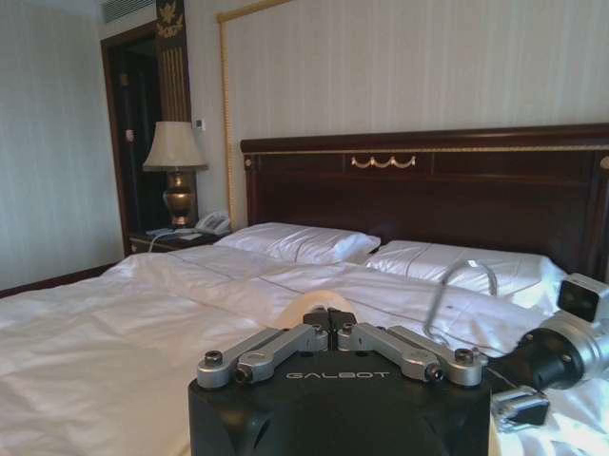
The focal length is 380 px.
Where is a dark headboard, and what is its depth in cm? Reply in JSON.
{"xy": [500, 189], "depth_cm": 162.4}
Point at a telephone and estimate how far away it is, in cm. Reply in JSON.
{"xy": [216, 222], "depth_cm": 249.1}
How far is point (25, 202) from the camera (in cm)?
298.4
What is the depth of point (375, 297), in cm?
111.5
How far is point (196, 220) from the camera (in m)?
2.80
